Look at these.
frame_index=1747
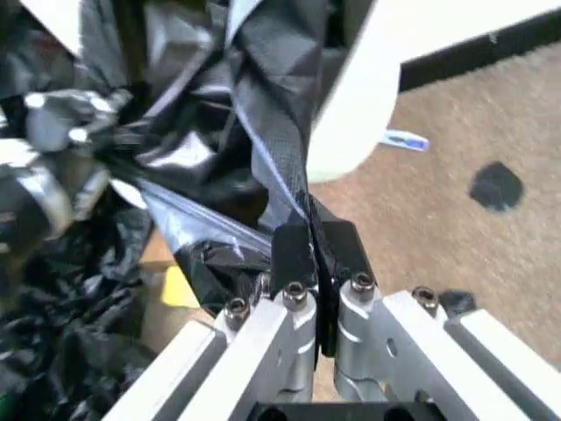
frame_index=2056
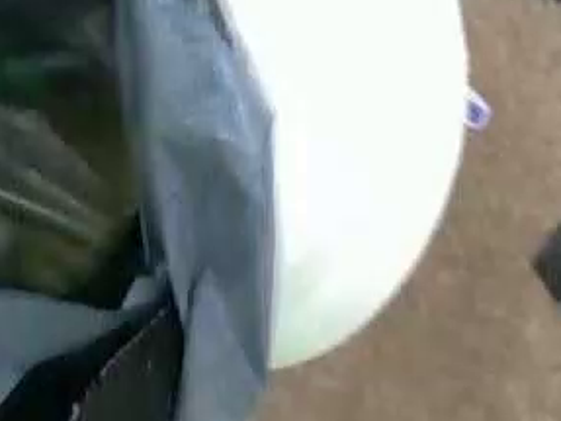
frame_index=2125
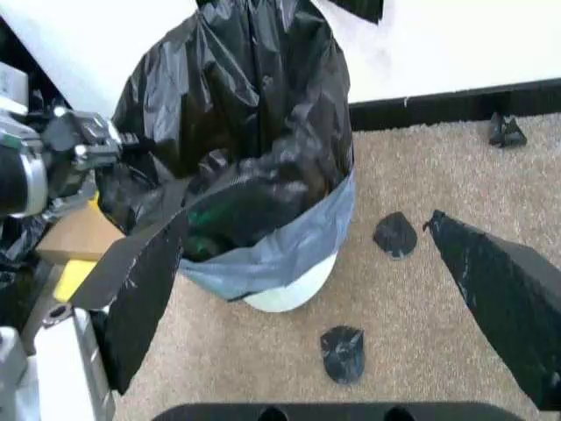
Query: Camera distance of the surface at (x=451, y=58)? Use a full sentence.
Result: The surface at (x=451, y=58) has a depth from the camera of 46.3 centimeters.
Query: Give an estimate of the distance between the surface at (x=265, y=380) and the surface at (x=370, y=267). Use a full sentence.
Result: As the crow flies, the surface at (x=265, y=380) to the surface at (x=370, y=267) is 20.8 centimeters.
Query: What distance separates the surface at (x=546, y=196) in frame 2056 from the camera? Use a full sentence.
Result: The camera sees the surface at (x=546, y=196) in frame 2056 at a depth of 43.3 centimeters.
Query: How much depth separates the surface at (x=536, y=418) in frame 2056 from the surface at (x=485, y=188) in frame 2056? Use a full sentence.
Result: Relative to the surface at (x=536, y=418) in frame 2056, the surface at (x=485, y=188) in frame 2056 is further back by 7.8 centimeters.
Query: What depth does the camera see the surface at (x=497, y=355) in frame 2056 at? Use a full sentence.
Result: The z-distance from the camera to the surface at (x=497, y=355) in frame 2056 is 39.4 centimeters.
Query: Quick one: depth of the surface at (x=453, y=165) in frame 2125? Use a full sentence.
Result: The camera is separated from the surface at (x=453, y=165) in frame 2125 by 49.0 centimeters.
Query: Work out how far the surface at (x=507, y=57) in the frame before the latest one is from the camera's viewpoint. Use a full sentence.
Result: The surface at (x=507, y=57) in the frame before the latest one is at a depth of 49.1 centimeters.
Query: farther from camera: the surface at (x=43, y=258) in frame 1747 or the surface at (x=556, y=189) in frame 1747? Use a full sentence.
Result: Between the surface at (x=43, y=258) in frame 1747 and the surface at (x=556, y=189) in frame 1747, the greater distance from the camera belongs to the surface at (x=43, y=258) in frame 1747.
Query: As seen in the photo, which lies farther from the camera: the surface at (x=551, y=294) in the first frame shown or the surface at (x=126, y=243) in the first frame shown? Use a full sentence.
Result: Of the surface at (x=551, y=294) in the first frame shown and the surface at (x=126, y=243) in the first frame shown, the more distant from the viewpoint is the surface at (x=126, y=243) in the first frame shown.
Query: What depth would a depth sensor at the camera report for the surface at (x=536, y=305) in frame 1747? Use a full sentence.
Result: From the look of it, the surface at (x=536, y=305) in frame 1747 is 37.0 centimeters from the camera.
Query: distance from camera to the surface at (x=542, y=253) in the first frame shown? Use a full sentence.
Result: Looking through the camera, the surface at (x=542, y=253) in the first frame shown is about 38.6 centimeters away.
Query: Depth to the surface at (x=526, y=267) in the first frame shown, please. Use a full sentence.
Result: From where the picture was taken, the surface at (x=526, y=267) in the first frame shown is about 38.8 centimeters away.
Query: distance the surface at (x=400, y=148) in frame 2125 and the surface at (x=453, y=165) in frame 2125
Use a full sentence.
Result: The straight-line distance between the surface at (x=400, y=148) in frame 2125 and the surface at (x=453, y=165) in frame 2125 is 9.1 centimeters.
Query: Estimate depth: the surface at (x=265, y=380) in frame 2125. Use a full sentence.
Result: The estimated depth of the surface at (x=265, y=380) in frame 2125 from the camera is 41.9 centimeters.
